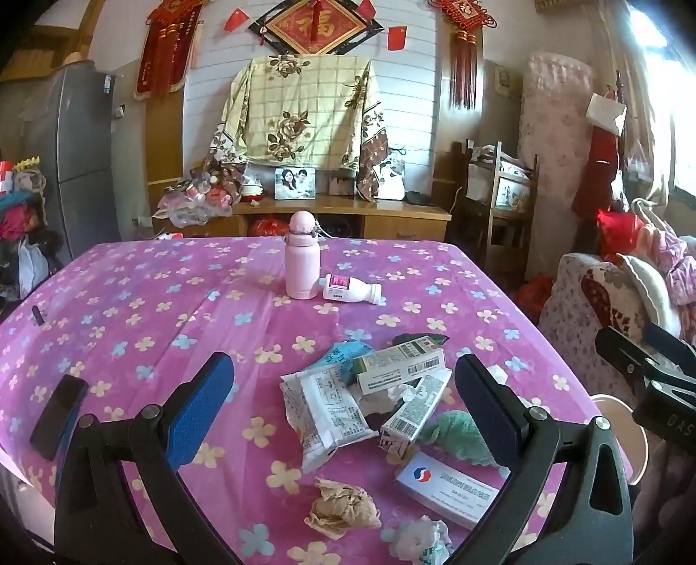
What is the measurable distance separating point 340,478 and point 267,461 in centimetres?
8.1

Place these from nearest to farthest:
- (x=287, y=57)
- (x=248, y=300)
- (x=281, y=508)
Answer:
(x=281, y=508) → (x=248, y=300) → (x=287, y=57)

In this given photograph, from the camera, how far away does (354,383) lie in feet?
1.018

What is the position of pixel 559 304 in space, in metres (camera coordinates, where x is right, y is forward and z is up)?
(0.933, 0.886, -0.087)

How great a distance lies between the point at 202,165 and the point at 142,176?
67.0 centimetres

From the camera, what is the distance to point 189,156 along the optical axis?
147.1 centimetres

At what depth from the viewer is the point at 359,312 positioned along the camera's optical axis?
501mm

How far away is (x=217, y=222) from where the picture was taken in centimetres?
137.9

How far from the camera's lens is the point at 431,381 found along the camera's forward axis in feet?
0.951

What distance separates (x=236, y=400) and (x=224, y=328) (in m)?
0.163

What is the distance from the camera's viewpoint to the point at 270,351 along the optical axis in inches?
15.46

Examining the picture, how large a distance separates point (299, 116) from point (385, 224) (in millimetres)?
852

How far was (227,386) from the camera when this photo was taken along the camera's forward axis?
10.0cm

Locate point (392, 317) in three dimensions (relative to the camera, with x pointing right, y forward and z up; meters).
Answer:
(0.090, 0.491, -0.063)

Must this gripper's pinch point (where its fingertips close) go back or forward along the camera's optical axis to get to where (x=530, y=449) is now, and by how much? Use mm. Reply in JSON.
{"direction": "back", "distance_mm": 83}

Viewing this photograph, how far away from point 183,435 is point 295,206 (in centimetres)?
151.0

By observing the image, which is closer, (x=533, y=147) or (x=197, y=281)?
(x=197, y=281)

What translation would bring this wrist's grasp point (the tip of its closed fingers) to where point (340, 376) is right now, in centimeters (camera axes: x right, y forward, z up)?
(-0.5, 18.0, -7.7)

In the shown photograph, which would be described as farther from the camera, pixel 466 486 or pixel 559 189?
pixel 559 189

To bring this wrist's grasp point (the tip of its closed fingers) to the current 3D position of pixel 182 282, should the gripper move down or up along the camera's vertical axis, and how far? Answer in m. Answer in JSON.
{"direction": "up", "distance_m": 0.039}

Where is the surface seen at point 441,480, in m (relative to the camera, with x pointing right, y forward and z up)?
(0.098, 0.203, -0.199)

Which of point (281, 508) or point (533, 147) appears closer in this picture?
point (281, 508)

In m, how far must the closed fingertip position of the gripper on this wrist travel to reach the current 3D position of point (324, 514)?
0.171

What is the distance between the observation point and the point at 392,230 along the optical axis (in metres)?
1.563

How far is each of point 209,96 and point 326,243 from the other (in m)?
1.492

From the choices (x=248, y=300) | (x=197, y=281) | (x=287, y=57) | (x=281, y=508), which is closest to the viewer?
(x=281, y=508)

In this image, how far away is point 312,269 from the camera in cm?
50.7
